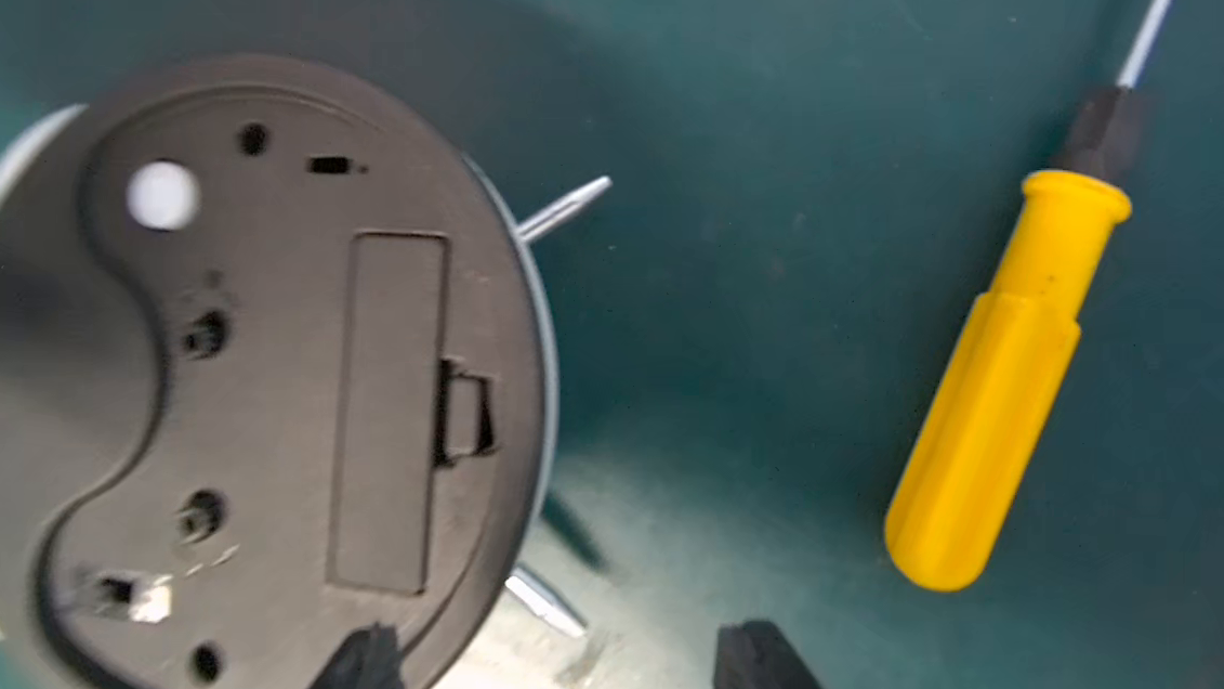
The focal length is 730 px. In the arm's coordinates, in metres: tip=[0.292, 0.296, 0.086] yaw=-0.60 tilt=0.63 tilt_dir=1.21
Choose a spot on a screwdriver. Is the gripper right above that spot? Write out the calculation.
Screwdriver: pixel (1015, 347)
Where the gripper would land: (603, 553)
Error right in the picture ≈ 0.084 m
Error up in the picture ≈ 0.043 m
Picture right, in the arm's axes = (cos(yaw), sin(yaw)) = (cos(-0.60), sin(-0.60)) = (0.825, -0.565)
Picture up, in the arm's axes = (-sin(yaw), cos(yaw)) = (0.565, 0.825)
Move = error right · picture right + error up · picture up = 0.084 · (0.825, -0.565) + 0.043 · (0.565, 0.825) = (0.094, -0.012) m
Target = tip + move = (0.292, 0.296) + (0.094, -0.012) = (0.386, 0.284) m
Distance to move = √(0.094² + (-0.012)²) = 0.095 m
Lined up (within 0.02 m)? 0.095 ≥ 0.02, so no
